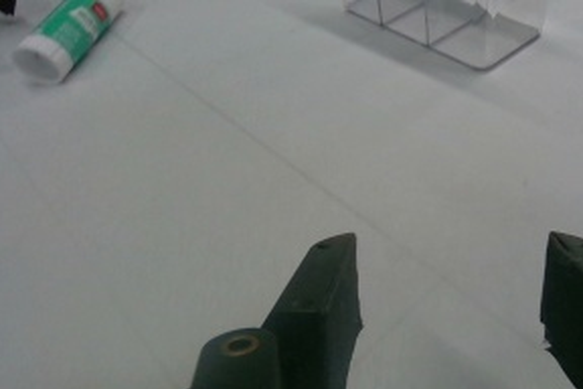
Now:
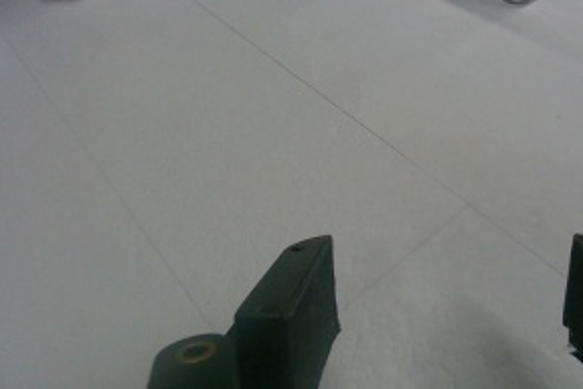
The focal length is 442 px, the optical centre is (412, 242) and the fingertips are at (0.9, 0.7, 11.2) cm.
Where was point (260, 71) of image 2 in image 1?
[239, 149]
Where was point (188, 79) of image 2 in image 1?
[170, 159]
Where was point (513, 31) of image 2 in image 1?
[478, 97]
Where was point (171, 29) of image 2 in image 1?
[153, 109]
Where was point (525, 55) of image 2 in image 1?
[491, 121]
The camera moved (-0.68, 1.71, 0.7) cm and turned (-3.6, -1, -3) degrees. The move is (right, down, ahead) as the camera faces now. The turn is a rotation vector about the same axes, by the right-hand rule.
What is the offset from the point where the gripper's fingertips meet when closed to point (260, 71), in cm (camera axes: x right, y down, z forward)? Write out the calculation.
Same point in image 1: (239, 149)
Lens distortion: small
Without the rotation = (239, 149) rotated by (3.6, 1, 3) degrees = (251, 111)
Shift in y = 111 - 71 = 40 px
Pixels from centre = 111 - 242 = -131 px
Depth = (focal length * move down - pixels from centre * move ahead) / shift = (442 * 1.71 - (-131) * 0.7) / 40 = (755.82 - (-91.7)) / 40 = 847.52 / 40 = 21.2 cm
Right of the camera = (x - centre x) * depth / focal length = (260 - 412) * 21.2 / 442 = -7.3 cm
Down from the camera = (y - centre y) * depth / focal length = (71 - 242) * 21.2 / 442 = -8.2 cm
Offset = (right, down, depth) - fingertips = (-7.3, -8.2, 21.2) - (0.9, 0.7, 11.2) = (-8.2, -8.9, 10.0) cm
Between the fingers? no
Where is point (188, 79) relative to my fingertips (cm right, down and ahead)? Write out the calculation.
Same point in image 1: (170, 159)
Lens distortion: small
Without the rotation = (170, 159) rotated by (3.6, 1, 3) degrees = (182, 118)
Shift in y = 118 - 79 = 39 px
Pixels from centre = 118 - 242 = -124 px
Depth = (focal length * move down - pixels from centre * move ahead) / shift = (442 * 1.71 - (-124) * 0.7) / 39 = (755.82 - (-86.8)) / 39 = 842.62 / 39 = 21.6 cm
Right of the camera = (x - centre x) * depth / focal length = (188 - 412) * 21.6 / 442 = -10.9 cm
Down from the camera = (y - centre y) * depth / focal length = (79 - 242) * 21.6 / 442 = -8.0 cm
Offset = (right, down, depth) - fingertips = (-10.9, -8.0, 21.6) - (0.9, 0.7, 11.2) = (-11.8, -8.7, 10.4) cm
Between the fingers? no
